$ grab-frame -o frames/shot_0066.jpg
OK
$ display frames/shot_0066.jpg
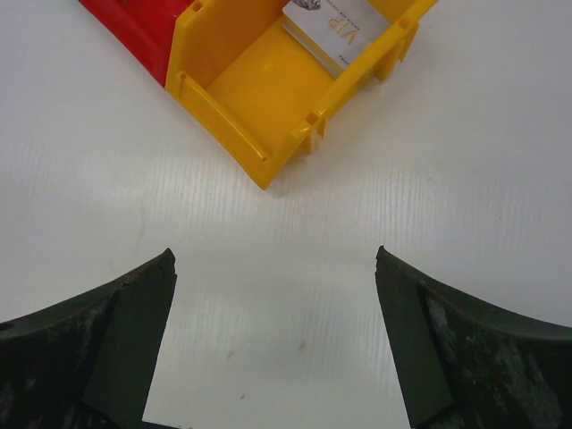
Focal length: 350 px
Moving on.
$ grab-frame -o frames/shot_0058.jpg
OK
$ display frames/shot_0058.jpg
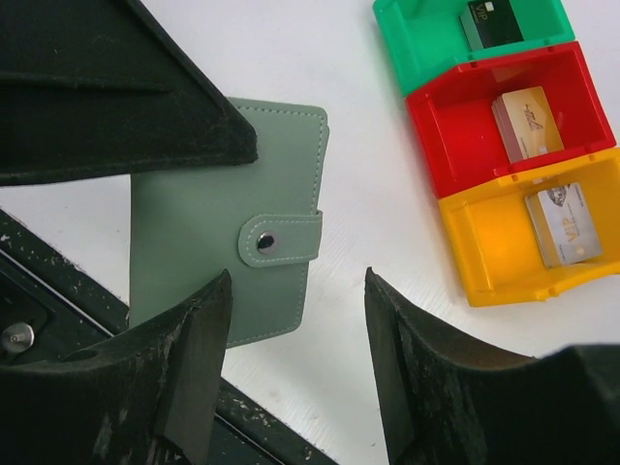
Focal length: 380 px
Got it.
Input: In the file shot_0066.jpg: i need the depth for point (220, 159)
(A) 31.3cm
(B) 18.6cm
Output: A
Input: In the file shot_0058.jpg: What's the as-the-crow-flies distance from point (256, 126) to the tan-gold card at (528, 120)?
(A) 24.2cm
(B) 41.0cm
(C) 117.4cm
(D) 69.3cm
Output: B
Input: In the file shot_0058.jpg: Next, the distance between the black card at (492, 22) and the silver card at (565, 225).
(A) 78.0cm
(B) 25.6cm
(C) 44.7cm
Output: B
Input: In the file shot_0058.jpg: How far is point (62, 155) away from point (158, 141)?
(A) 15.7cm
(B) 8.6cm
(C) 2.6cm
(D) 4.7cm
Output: C
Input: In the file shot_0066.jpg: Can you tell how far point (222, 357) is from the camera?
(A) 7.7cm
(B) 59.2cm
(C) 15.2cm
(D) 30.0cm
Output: D
